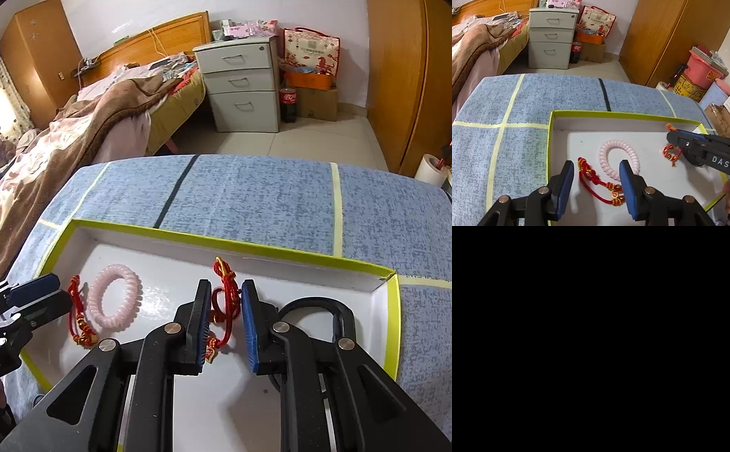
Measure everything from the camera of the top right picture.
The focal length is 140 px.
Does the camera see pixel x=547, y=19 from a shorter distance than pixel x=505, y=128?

No

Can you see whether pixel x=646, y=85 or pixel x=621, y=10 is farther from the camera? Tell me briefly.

Of pixel x=646, y=85 and pixel x=621, y=10, the more remote from the camera is pixel x=621, y=10.

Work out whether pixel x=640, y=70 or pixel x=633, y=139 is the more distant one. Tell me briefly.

Ranking pixel x=640, y=70 and pixel x=633, y=139 by depth, the farther comes out as pixel x=640, y=70.

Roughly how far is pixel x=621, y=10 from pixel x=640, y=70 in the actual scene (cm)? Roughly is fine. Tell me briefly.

The distance from pixel x=621, y=10 to pixel x=640, y=70 is 82 centimeters.

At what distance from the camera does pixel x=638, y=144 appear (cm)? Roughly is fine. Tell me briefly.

The distance from the camera to pixel x=638, y=144 is 18 centimeters.

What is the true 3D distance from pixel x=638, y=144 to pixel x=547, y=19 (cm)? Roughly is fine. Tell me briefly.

Measured point to point, pixel x=638, y=144 and pixel x=547, y=19 are 113 centimeters apart.

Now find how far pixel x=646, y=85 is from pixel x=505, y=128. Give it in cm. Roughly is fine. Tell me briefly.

Pixel x=646, y=85 lies at a distance from pixel x=505, y=128 of about 109 centimeters.

